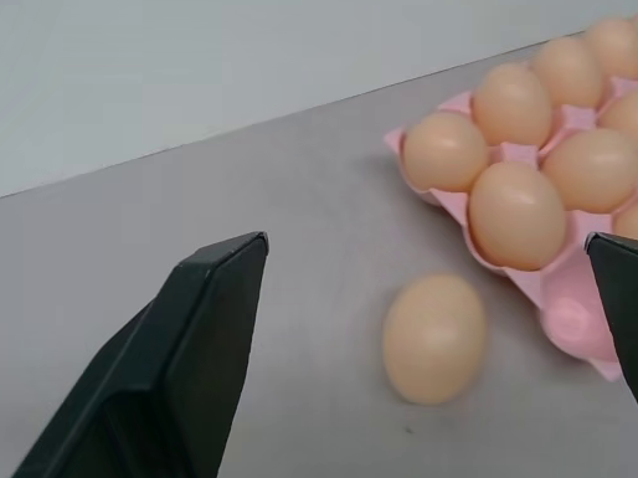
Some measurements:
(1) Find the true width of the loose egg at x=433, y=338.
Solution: The loose egg at x=433, y=338: about 3.7 centimeters.
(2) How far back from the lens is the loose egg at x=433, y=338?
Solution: I'd estimate 16.4 centimeters.
